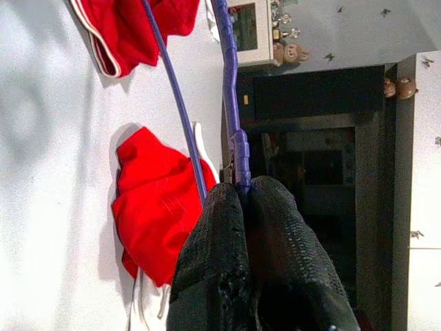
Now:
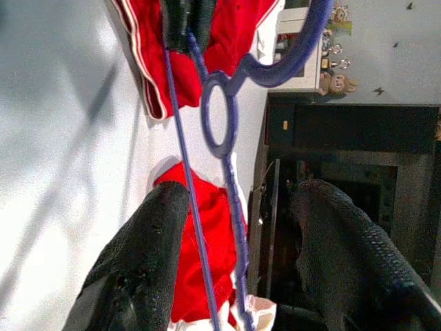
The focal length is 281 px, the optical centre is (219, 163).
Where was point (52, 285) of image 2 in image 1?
[15, 255]
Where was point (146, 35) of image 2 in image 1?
out of view
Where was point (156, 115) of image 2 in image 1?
[109, 72]
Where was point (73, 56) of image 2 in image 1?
out of view
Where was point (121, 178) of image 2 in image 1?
[79, 140]
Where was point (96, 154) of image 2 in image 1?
[46, 112]
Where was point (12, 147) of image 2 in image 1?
out of view
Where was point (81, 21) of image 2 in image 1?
out of view
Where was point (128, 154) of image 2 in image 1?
[83, 115]
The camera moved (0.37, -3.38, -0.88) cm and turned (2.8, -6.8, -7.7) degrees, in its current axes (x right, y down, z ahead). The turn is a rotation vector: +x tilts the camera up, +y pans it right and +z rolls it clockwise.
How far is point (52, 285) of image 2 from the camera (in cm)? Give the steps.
Match in image 1: (15, 255)
Lens distortion: small
Without the rotation = (15, 255) rotated by (-2.8, 6.8, 7.7) degrees = (49, 238)
Shift in y = 238 - 285 = -47 px
Pixels from centre = 238 - 163 = 75 px
Depth = (focal length * move down - pixels from centre * move ahead) / shift = (281 * (-3.38) - 75 * (-0.88)) / (-47) = (-949.78 - (-66)) / (-47) = -883.78 / (-47) = 18.8 cm
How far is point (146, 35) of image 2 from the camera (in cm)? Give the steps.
Match in image 1: out of view, so can't triangulate
Estimated depth ≈ 24.6 cm
